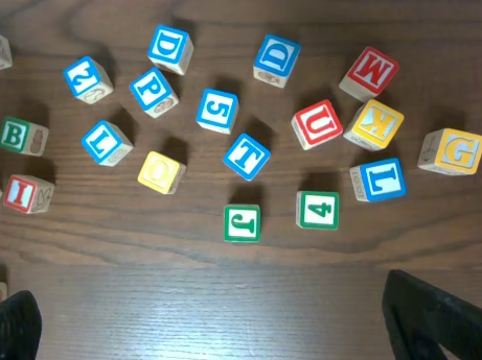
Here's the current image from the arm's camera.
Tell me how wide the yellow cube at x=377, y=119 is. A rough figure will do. 3 cm
